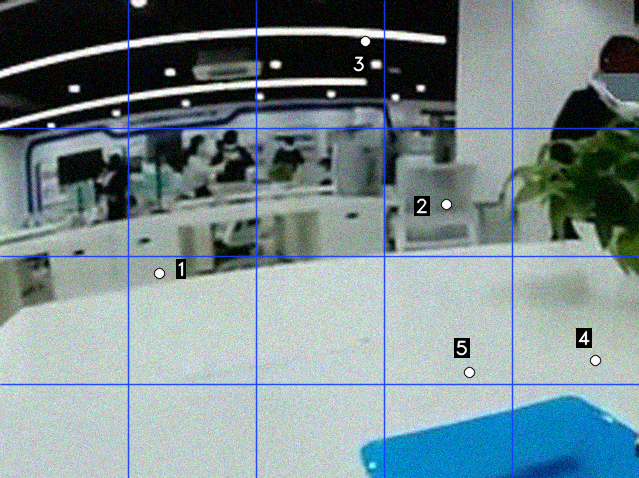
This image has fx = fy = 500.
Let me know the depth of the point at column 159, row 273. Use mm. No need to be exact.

2652

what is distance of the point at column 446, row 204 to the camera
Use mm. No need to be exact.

3040

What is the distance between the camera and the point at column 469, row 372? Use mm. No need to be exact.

497

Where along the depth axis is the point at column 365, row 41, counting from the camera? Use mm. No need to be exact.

5110

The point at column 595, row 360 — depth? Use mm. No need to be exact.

487

